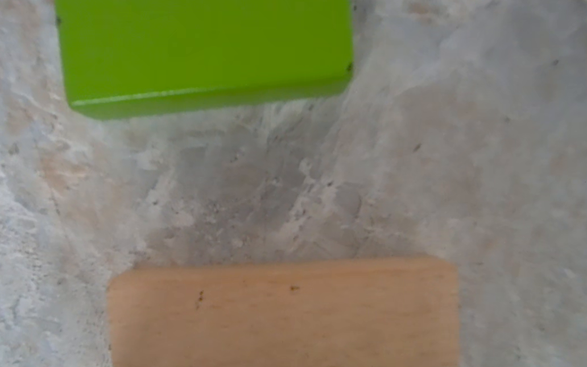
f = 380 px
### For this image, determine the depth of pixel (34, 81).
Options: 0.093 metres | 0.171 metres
0.093 metres

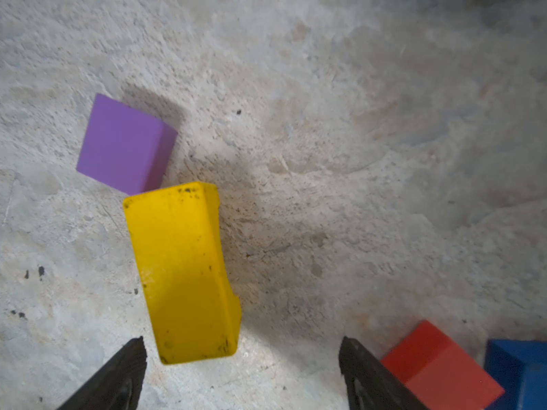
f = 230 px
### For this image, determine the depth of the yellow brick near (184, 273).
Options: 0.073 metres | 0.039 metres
0.073 metres

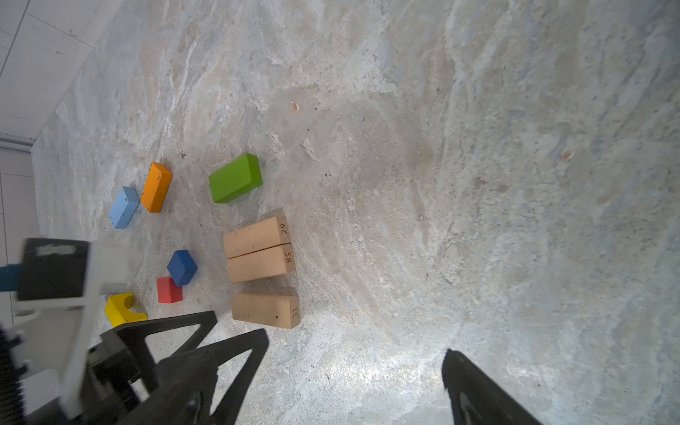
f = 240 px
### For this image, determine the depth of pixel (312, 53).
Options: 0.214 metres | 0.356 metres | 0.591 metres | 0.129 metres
0.214 metres

